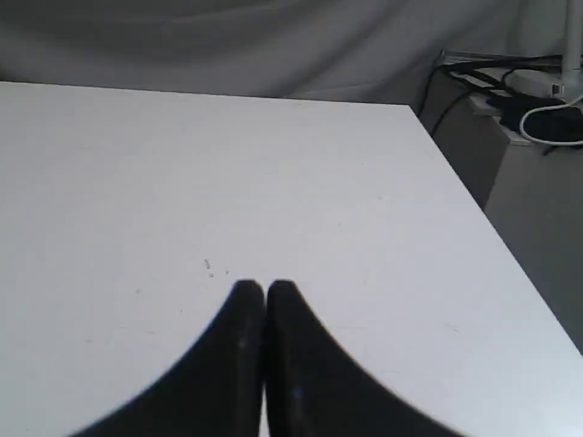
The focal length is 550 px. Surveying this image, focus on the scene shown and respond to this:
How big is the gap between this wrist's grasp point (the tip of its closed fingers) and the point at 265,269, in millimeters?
244

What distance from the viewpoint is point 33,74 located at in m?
0.76

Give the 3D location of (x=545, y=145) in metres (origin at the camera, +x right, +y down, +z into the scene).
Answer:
(0.341, -0.099, 0.760)

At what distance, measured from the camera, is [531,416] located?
298 millimetres

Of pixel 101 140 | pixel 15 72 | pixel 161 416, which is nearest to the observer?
pixel 161 416

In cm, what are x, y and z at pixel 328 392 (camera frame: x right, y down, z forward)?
(0.5, 2.2, 7.3)

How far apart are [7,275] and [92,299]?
0.06 meters

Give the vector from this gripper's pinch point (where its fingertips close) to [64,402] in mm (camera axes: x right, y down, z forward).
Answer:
(-104, 65, 145)

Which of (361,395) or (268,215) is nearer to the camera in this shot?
(361,395)

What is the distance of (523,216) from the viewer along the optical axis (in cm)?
83.0

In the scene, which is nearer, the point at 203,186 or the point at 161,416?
the point at 161,416

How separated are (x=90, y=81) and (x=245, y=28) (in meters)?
0.24

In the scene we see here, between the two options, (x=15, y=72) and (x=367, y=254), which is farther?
(x=15, y=72)

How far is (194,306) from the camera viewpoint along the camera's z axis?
32.9 cm

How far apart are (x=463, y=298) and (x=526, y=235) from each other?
539mm

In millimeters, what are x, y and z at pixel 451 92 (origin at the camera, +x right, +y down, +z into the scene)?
(253, -200, 882)

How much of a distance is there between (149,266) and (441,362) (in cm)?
18.5

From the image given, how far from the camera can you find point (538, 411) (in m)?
0.30

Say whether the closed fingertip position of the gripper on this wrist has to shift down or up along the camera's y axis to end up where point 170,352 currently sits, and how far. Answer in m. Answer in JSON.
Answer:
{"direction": "down", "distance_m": 0.049}

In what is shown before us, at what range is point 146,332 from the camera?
309 millimetres

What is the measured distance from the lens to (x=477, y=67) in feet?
2.91

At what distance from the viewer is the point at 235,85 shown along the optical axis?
842 mm

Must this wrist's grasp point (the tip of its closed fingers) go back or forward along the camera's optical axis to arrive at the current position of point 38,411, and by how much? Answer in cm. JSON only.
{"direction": "forward", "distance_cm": 14.0}

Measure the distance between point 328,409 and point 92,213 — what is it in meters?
0.35

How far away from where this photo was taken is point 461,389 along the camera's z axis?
30.7cm

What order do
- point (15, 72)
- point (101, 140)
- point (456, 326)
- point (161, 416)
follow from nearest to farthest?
1. point (161, 416)
2. point (456, 326)
3. point (101, 140)
4. point (15, 72)

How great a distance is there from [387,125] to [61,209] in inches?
13.14
